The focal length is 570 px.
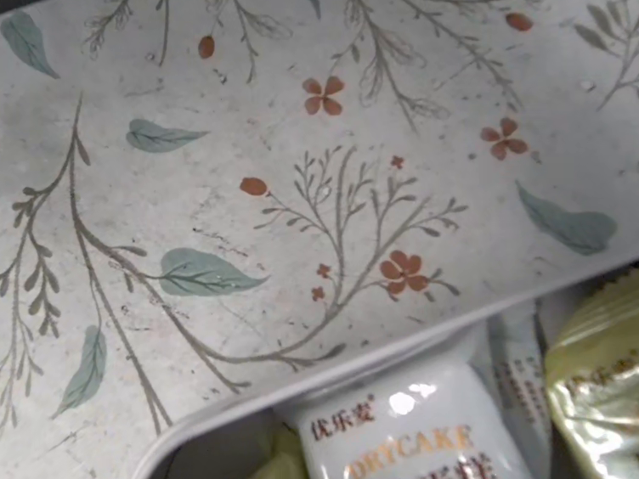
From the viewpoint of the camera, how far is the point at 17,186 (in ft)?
0.559

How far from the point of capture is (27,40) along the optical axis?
18.5 centimetres

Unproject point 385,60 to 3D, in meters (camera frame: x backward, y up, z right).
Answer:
(-0.195, 0.054, 0.019)

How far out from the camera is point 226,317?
16.6cm

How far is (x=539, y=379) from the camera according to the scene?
5.88 inches

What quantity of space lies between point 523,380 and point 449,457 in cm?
3.4

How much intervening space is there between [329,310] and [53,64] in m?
0.121

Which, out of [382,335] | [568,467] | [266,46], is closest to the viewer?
[568,467]

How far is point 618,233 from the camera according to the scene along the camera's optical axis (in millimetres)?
185

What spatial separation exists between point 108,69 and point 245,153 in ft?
0.183

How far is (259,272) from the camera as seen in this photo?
171mm

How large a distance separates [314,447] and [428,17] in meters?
0.136

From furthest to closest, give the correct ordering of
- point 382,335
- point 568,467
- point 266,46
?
point 266,46, point 382,335, point 568,467

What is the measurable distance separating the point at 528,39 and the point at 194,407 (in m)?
0.150

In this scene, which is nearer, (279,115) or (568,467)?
(568,467)

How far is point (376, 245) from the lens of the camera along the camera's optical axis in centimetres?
17.7

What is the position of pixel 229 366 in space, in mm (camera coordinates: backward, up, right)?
(-162, -34, -27)

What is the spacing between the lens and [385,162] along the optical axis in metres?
0.185

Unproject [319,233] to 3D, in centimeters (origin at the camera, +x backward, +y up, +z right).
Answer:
(-17.6, 0.2, -0.2)

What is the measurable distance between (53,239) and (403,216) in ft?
0.353

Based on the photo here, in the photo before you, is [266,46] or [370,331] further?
[266,46]

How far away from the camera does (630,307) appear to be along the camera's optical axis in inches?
5.94
